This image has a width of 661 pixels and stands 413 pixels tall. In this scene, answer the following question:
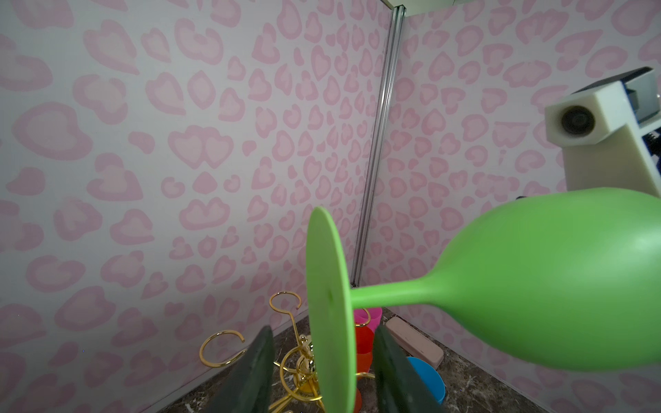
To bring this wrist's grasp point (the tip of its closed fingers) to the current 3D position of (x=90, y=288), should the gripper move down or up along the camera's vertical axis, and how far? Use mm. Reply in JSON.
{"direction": "down", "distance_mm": 75}

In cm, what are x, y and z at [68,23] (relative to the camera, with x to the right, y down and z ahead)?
(-33.4, -22.8, 30.5)

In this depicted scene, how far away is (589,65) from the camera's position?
522 mm

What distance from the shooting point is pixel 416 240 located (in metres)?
0.83

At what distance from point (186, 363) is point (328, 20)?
86.4 cm

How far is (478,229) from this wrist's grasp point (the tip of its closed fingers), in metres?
0.09

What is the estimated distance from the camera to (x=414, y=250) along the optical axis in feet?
2.75

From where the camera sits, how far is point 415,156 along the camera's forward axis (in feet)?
2.61

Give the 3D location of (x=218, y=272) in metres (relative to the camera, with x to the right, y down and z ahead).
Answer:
(-0.241, 0.145, 0.542)

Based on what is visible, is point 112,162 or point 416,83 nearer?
point 112,162

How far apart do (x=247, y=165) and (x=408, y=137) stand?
0.56 metres

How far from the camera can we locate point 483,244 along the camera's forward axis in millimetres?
105

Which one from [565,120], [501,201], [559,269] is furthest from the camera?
[501,201]

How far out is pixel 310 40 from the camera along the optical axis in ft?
1.90

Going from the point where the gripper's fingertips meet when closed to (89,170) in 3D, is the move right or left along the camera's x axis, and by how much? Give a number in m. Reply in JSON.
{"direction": "left", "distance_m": 0.351}

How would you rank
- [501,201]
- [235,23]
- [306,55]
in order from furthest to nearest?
[501,201] > [306,55] > [235,23]

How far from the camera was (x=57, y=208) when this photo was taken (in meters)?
0.34

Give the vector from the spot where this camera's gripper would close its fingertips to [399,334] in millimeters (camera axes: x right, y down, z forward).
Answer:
(236, 310, 605)

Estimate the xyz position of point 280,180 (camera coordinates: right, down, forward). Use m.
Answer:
(-0.108, -0.065, 0.613)

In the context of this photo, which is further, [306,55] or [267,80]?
[306,55]

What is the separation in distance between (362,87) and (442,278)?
2.506ft

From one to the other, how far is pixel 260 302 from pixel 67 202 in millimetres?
458

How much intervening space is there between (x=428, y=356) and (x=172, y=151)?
778mm

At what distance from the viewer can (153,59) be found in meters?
0.38

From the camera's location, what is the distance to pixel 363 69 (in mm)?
737

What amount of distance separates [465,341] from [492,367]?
0.09 m

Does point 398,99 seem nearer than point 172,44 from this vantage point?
No
